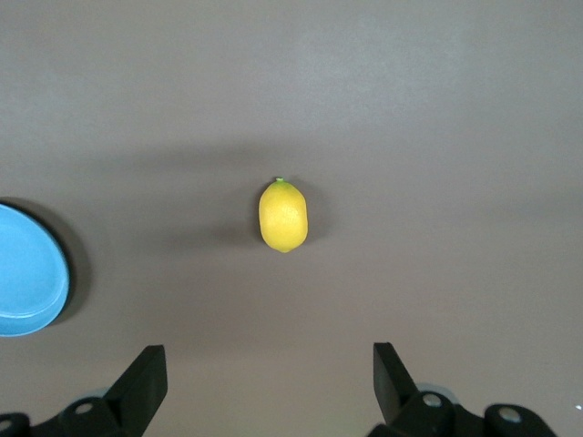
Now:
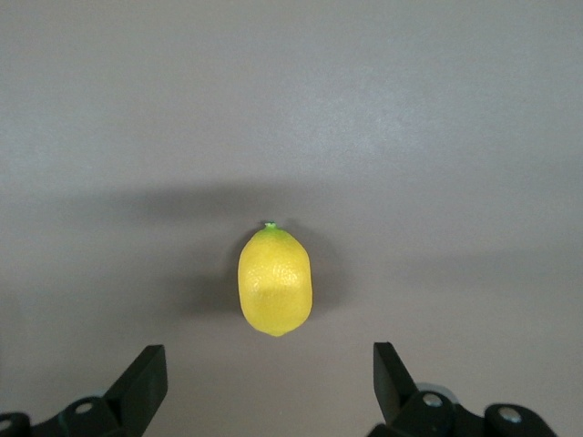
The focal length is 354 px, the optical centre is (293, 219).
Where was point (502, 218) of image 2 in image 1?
[439, 174]
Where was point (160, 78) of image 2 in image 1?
[203, 77]
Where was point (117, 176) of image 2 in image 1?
[174, 145]
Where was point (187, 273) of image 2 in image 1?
[222, 212]
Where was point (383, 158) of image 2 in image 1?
[357, 132]
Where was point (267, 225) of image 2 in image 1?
[277, 179]
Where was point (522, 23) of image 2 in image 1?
[453, 37]
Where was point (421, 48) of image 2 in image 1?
[383, 55]
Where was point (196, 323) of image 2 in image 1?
[228, 247]
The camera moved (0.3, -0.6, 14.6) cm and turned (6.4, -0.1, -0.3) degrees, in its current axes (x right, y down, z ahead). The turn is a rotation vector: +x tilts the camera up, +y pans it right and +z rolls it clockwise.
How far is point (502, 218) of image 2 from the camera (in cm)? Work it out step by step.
Same point in image 1: (439, 174)
Lens distortion: small
With the camera's turn undone = (439, 174) rotated by (-6.4, 0.1, 0.3) degrees = (439, 215)
Parallax in x = 439 - 502 = -63 px
Pixels from centre = 439 - 293 = 146 px
Depth = (focal length * move right - pixels from centre * move ahead) / parallax = (354 * 0.3 - 146 * 14.6) / (-63) = (106.2 - 2131.6) / (-63) = -2025.4 / (-63) = 32.1 cm
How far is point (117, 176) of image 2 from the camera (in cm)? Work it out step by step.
Same point in image 1: (174, 145)
Lens distortion: small
With the camera's turn undone = (174, 145) rotated by (-6.4, 0.1, 0.3) degrees = (177, 185)
Parallax in x = 177 - 117 = 60 px
Pixels from centre = 177 - 293 = -116 px
Depth = (focal length * move right - pixels from centre * move ahead) / parallax = (354 * 0.3 - (-116) * 14.6) / 60 = (106.2 - (-1693.6)) / 60 = 1799.8 / 60 = 30.0 cm
